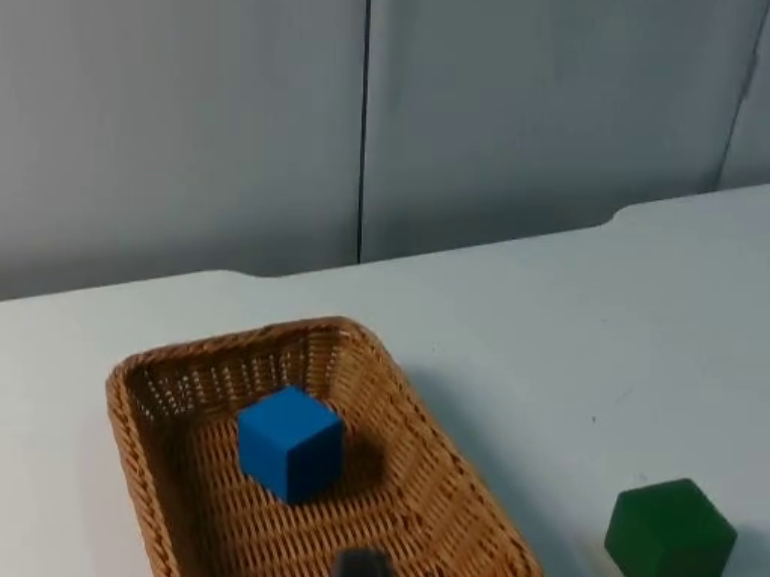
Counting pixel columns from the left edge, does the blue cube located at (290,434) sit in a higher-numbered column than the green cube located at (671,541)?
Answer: no
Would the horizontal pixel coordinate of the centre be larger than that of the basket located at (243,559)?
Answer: yes
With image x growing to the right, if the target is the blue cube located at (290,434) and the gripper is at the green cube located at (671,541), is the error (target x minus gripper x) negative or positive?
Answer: negative
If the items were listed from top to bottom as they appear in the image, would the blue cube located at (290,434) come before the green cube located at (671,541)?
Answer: yes
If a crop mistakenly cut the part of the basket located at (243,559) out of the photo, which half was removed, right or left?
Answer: left
